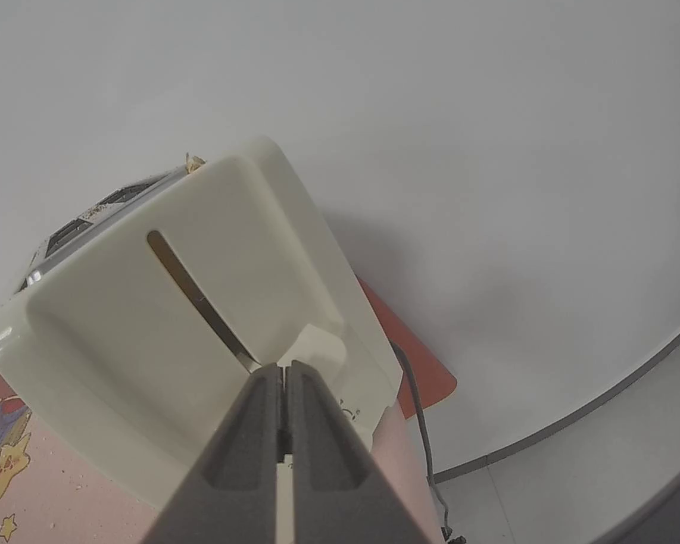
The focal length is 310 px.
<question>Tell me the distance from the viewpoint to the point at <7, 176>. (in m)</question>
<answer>0.201 m.</answer>
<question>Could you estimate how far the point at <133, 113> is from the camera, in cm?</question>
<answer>19.7 cm.</answer>
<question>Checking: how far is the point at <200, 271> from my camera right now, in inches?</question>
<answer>3.3 in.</answer>
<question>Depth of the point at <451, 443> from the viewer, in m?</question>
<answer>0.601 m.</answer>
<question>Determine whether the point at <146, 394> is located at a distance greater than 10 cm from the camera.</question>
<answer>No.</answer>
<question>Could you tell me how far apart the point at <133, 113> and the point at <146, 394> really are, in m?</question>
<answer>0.237 m.</answer>
